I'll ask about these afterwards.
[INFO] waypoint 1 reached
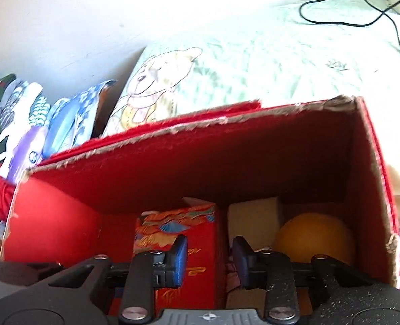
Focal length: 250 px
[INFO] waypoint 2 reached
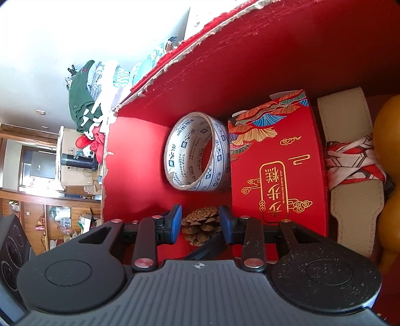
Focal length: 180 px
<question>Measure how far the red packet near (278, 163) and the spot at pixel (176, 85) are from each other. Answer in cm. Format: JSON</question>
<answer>{"value_cm": 9.9}</answer>
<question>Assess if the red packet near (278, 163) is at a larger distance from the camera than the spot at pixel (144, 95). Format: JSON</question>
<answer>{"value": false}</answer>
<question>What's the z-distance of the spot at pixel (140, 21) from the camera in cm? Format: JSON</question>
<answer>{"value_cm": 45.0}</answer>
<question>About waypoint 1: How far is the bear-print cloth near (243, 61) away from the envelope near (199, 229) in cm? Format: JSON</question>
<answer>{"value_cm": 26.9}</answer>
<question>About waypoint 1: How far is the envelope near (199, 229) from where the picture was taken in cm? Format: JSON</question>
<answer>{"value_cm": 19.1}</answer>
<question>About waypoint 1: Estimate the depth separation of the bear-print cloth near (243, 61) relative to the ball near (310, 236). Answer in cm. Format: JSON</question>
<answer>{"value_cm": 22.3}</answer>
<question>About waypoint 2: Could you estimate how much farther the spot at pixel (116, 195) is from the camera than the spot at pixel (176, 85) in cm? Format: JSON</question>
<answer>{"value_cm": 4.9}</answer>
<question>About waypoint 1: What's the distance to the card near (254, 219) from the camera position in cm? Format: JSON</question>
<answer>{"value_cm": 19.1}</answer>
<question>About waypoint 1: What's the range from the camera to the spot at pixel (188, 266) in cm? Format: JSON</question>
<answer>{"value_cm": 17.8}</answer>
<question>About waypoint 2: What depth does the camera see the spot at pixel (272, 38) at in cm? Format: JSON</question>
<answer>{"value_cm": 8.1}</answer>
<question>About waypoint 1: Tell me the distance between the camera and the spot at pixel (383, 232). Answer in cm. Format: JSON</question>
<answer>{"value_cm": 7.0}</answer>
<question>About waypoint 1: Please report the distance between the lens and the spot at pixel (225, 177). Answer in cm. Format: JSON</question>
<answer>{"value_cm": 17.9}</answer>
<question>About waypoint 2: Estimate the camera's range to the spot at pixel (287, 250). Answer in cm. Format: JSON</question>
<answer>{"value_cm": 6.3}</answer>
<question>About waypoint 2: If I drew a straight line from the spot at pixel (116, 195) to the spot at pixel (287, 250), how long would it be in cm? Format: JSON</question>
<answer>{"value_cm": 17.9}</answer>
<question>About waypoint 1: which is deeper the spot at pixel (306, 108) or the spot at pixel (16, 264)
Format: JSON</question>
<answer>{"value": "spot at pixel (16, 264)"}</answer>
